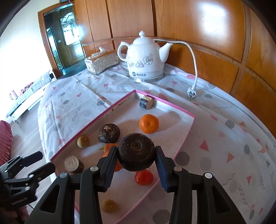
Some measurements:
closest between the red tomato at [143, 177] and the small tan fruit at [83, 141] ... the red tomato
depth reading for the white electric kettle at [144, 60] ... 32 cm
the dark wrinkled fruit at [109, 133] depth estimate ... 21 cm
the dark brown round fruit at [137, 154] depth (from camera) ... 10 cm
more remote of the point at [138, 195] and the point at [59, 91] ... the point at [59, 91]
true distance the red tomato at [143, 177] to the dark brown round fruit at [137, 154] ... 7 cm
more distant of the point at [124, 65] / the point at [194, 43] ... the point at [124, 65]
